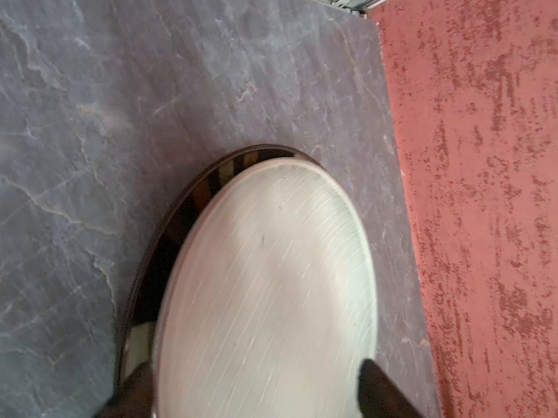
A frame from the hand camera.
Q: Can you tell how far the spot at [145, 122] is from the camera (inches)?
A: 6.1 inches from the camera.
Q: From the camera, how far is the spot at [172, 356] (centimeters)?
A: It's about 13.9 centimeters away.
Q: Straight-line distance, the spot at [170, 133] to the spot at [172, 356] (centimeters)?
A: It's about 10.8 centimeters.
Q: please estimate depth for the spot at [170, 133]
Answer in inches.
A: 6.5 inches from the camera.
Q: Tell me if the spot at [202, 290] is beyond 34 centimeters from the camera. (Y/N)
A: N
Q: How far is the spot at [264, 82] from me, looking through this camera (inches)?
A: Roughly 9.1 inches.
